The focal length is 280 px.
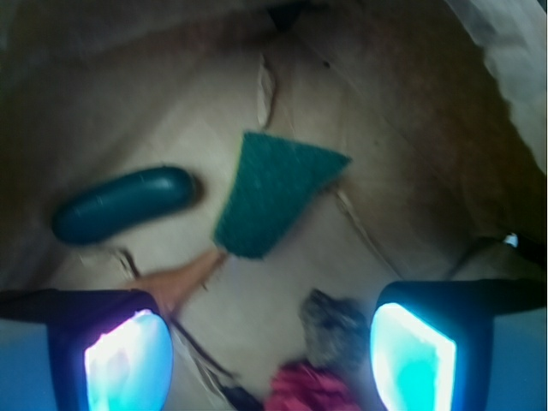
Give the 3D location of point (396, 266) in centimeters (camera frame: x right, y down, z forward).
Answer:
(7.1, 3.0, 14.4)

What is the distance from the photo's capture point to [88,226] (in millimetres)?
128

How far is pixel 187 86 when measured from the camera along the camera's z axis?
139 mm

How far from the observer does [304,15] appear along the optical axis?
5.23 inches

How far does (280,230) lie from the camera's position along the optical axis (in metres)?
0.114

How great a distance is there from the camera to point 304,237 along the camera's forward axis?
0.145 metres

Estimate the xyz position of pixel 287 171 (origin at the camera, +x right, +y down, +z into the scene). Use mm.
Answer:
(10, -14, 108)

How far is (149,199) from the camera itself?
4.97 inches

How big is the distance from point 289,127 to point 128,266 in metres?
0.109

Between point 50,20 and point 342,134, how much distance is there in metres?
0.128

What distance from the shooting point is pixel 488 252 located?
5.25 inches

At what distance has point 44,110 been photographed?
108mm

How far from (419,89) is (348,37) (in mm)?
42

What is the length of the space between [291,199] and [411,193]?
0.075 m

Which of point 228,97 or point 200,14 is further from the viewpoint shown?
point 228,97

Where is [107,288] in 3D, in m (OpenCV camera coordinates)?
(-0.080, 0.041, 0.143)

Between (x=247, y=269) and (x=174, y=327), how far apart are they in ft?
0.157

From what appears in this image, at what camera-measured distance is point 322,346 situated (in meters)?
0.123

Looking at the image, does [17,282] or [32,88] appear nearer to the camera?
[32,88]

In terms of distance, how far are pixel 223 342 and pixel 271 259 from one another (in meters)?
0.050

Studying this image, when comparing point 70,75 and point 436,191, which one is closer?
point 70,75
